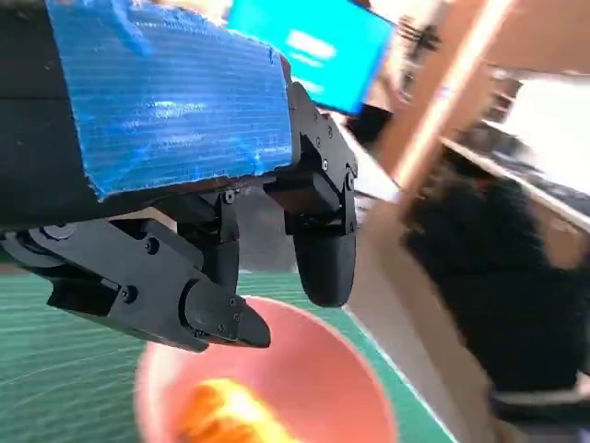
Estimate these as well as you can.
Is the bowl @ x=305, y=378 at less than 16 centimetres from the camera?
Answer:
No
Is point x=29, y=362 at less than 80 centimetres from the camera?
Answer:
Yes
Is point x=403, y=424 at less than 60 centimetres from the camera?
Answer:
Yes
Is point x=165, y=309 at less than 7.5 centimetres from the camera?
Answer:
No
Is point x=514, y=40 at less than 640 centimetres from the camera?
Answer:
Yes
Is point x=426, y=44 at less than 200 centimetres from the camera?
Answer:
No
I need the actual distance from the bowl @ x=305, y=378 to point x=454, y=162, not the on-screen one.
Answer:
321.7 centimetres
